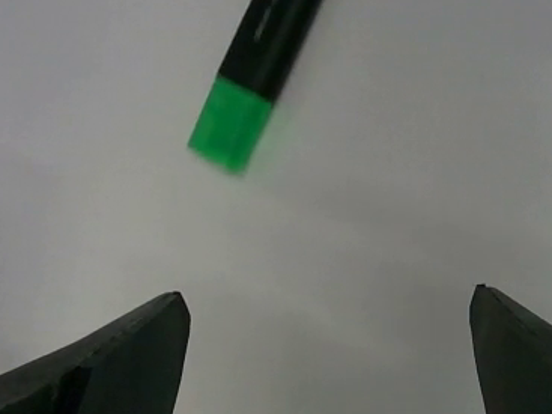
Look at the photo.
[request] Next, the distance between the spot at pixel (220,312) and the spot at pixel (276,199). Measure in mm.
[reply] 55 mm
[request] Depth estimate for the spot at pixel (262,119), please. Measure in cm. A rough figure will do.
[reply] 24 cm
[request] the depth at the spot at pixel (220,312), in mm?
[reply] 255 mm
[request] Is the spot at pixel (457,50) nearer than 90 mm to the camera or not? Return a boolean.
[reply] False
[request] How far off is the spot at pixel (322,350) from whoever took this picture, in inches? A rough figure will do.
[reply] 9 in
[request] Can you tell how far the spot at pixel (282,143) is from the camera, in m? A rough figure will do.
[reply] 0.24 m
